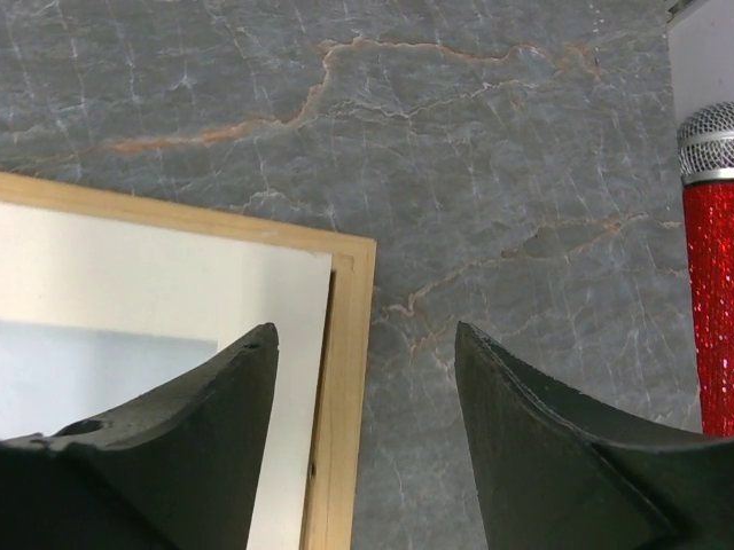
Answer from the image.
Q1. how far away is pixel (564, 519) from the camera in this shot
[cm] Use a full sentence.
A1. The camera is separated from pixel (564, 519) by 6.7 cm.

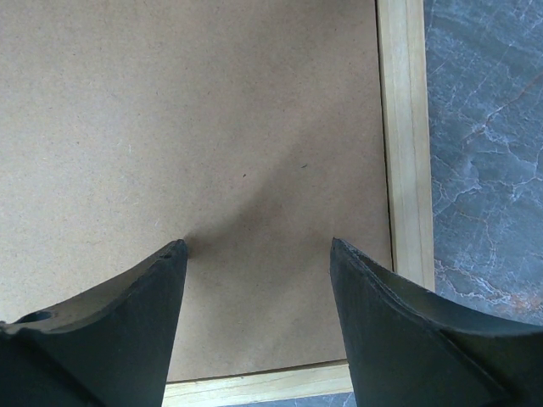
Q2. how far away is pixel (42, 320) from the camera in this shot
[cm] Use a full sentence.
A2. The camera is separated from pixel (42, 320) by 6.9 cm.

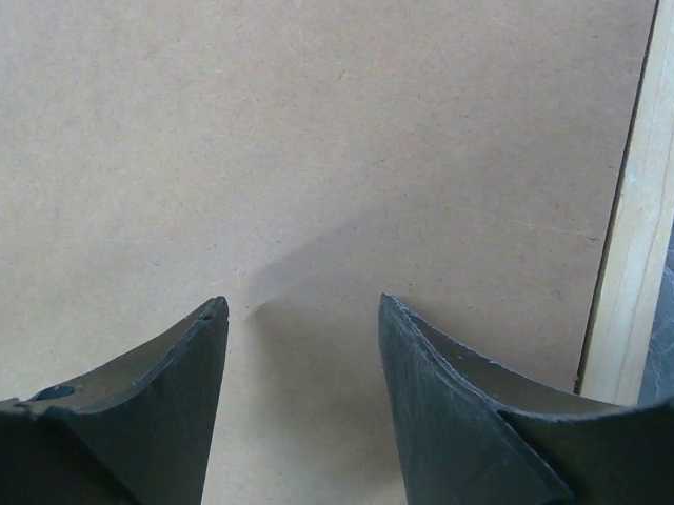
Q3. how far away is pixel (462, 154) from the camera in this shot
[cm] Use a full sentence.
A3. The camera is separated from pixel (462, 154) by 14.8 cm.

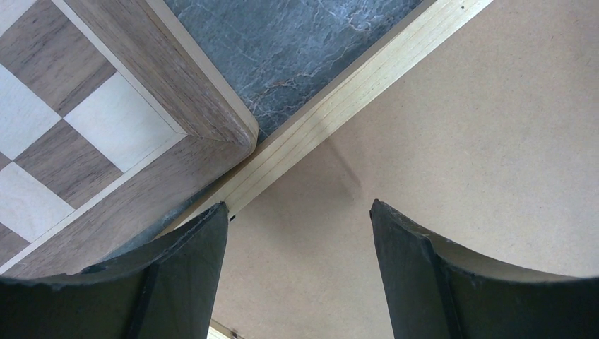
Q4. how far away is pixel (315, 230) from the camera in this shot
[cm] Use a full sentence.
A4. The camera is separated from pixel (315, 230) by 17.3 cm.

